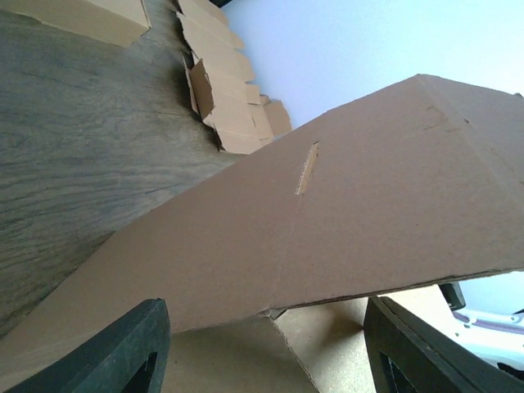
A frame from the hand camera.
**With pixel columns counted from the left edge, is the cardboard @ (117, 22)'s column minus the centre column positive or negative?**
negative

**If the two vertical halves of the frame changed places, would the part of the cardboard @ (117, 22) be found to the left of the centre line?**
no

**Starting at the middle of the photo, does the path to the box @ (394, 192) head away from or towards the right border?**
towards

